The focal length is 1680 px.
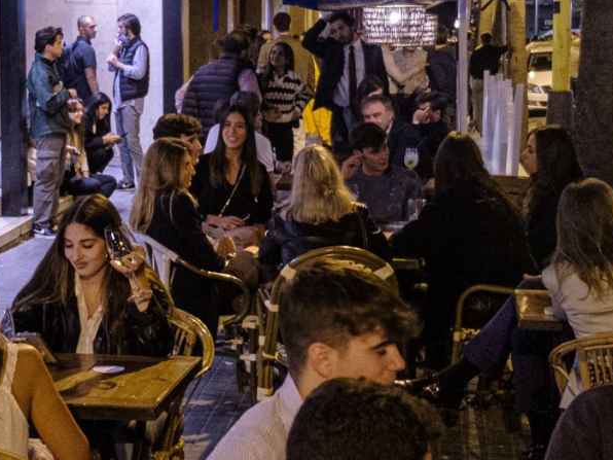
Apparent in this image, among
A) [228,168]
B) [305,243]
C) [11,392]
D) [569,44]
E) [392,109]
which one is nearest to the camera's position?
[11,392]

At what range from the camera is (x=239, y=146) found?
10.8 meters

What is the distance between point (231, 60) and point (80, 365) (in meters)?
8.86

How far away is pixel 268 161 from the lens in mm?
13233

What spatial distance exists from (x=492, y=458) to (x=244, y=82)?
690 cm

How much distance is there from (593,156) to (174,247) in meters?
4.33

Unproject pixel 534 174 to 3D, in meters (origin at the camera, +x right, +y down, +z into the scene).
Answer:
(1.32, -0.32, 9.87)

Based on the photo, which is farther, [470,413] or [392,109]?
[392,109]

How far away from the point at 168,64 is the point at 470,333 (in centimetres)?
1523

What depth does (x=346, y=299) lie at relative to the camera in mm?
4269

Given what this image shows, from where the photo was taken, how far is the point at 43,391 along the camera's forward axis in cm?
515

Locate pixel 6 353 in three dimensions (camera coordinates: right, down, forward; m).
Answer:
(-0.91, 0.38, 5.05)

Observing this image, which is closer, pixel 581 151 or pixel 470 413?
pixel 470 413

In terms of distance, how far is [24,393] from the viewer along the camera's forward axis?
510 centimetres

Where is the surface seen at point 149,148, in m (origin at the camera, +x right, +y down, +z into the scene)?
(-0.85, -0.44, 9.08)

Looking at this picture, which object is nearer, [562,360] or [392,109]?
[562,360]

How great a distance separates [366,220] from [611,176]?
321 centimetres

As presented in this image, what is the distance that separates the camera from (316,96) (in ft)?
59.4

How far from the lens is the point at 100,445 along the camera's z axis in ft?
19.5

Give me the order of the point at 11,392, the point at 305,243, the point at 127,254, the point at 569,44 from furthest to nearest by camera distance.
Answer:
the point at 569,44, the point at 305,243, the point at 127,254, the point at 11,392

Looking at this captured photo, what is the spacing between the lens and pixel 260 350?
8644mm

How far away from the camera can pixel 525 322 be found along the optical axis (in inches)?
301

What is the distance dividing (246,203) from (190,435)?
232 centimetres
